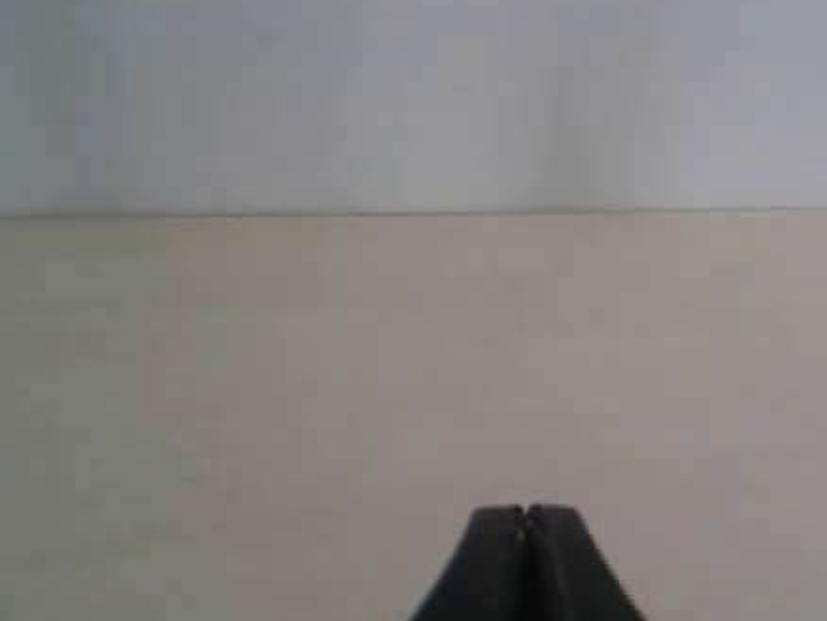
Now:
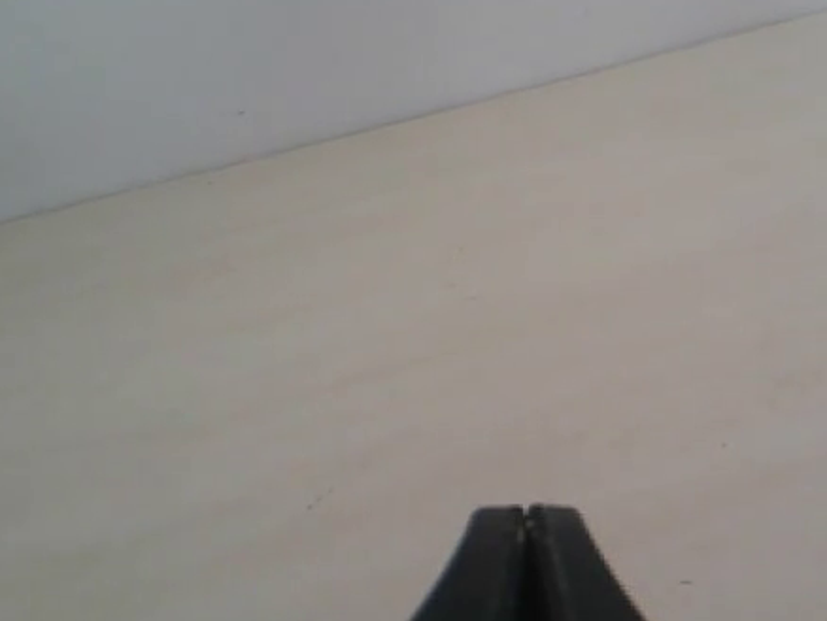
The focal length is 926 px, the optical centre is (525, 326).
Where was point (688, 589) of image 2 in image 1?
out of view
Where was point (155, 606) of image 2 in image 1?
out of view
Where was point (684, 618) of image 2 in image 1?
out of view
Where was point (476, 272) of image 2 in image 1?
[205, 449]
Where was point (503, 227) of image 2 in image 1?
[251, 395]
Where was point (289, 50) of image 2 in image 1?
[63, 124]
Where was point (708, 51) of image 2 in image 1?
[512, 233]
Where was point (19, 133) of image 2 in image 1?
out of view
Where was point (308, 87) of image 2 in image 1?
[77, 166]
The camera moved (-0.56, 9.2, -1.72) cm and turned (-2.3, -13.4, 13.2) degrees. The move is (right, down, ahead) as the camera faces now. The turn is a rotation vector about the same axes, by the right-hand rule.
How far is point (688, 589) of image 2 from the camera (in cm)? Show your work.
Same point in image 1: out of view, so can't triangulate
Estimated depth ≈ 31.8 cm
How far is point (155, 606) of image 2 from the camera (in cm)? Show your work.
Same point in image 1: out of view, so can't triangulate
Estimated depth ≈ 35.2 cm
